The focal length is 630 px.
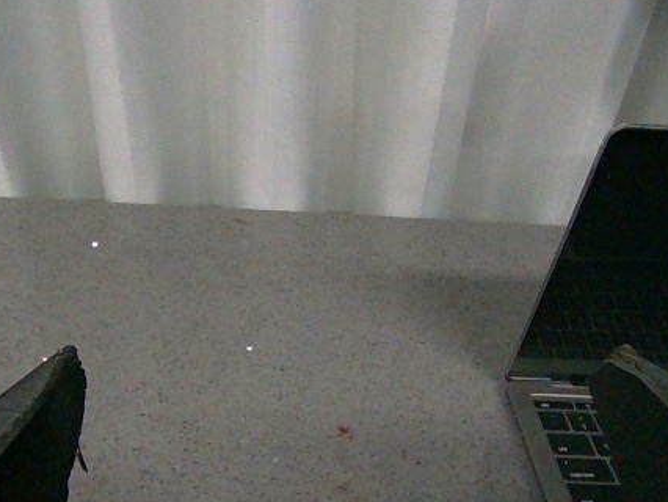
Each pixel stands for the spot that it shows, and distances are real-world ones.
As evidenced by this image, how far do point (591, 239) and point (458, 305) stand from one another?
0.585 ft

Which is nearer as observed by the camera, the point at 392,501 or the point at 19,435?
the point at 19,435

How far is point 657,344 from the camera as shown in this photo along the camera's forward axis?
43.4cm

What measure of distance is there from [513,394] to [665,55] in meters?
0.355

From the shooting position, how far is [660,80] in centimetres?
59.9

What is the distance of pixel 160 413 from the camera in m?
0.410

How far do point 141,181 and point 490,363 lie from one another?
379 millimetres

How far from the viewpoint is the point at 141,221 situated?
0.610m

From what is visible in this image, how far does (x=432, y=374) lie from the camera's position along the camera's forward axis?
0.464 meters

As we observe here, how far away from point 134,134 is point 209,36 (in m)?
0.120

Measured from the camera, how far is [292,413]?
0.421 metres

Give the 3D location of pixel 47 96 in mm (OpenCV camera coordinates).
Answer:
(-283, -153, 594)

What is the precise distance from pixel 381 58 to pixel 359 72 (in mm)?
24

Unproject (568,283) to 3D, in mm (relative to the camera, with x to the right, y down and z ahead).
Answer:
(142, 19, 394)

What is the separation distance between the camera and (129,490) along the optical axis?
0.359 metres

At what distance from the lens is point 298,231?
61.5 centimetres

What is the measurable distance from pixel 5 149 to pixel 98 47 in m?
0.157

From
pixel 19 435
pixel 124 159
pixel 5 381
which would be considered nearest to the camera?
pixel 19 435

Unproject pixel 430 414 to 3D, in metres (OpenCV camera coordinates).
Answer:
(0.065, 0.111, 0.432)

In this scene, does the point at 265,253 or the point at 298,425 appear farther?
the point at 265,253

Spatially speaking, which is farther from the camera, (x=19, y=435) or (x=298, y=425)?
(x=298, y=425)

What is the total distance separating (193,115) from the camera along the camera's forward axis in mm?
609

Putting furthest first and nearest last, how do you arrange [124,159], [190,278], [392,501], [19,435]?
[124,159] > [190,278] > [392,501] > [19,435]
